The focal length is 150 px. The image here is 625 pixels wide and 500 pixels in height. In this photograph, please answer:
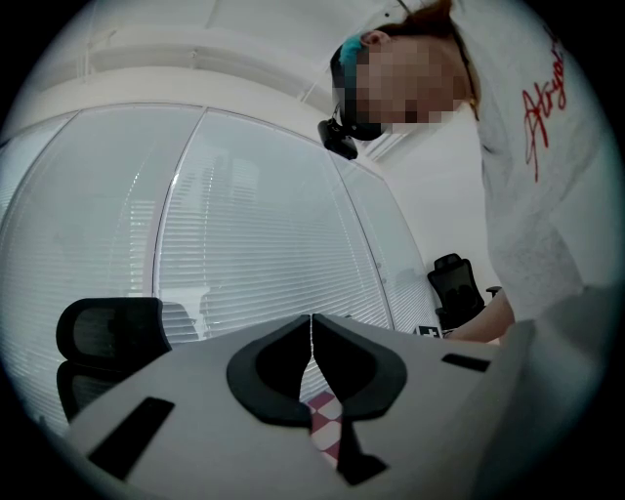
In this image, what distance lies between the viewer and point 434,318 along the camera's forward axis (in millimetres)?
1276

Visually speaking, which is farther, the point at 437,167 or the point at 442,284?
the point at 437,167

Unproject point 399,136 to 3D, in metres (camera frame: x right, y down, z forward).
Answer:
(1.273, -1.647, 1.675)

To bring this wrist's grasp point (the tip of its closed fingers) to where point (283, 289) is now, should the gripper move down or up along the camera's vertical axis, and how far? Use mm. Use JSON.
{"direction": "down", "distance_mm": 111}

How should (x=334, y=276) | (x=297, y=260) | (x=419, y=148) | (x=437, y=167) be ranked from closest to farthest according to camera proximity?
(x=297, y=260), (x=334, y=276), (x=437, y=167), (x=419, y=148)

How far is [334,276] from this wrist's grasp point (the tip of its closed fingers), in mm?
633

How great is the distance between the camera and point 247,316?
446 mm

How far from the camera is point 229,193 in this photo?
1.876ft

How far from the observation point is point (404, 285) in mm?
1103

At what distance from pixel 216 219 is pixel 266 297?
35.6 cm

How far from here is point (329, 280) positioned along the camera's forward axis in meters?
0.701

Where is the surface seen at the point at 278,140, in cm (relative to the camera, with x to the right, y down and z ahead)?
(-25.5, -79.4, 92.7)

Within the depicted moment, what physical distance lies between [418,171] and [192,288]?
2582mm

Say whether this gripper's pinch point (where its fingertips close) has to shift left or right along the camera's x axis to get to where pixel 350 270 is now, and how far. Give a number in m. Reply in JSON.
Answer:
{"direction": "right", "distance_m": 0.197}

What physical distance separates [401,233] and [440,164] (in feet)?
3.934

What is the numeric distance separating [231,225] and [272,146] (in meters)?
0.673

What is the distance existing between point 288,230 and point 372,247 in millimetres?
651

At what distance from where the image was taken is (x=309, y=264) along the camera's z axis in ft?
2.204

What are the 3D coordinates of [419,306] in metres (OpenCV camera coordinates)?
(0.987, 0.547, 1.146)

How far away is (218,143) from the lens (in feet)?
2.043

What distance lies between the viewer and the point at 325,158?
118.2 centimetres

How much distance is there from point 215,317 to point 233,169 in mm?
661

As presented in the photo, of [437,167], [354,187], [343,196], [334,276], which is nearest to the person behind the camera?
[334,276]

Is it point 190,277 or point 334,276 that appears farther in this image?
point 334,276

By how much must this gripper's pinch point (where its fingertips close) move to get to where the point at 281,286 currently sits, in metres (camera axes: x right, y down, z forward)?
(-0.132, 0.100, 0.448)

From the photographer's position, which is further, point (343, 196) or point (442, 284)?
point (442, 284)

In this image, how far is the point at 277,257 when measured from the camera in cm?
59.8
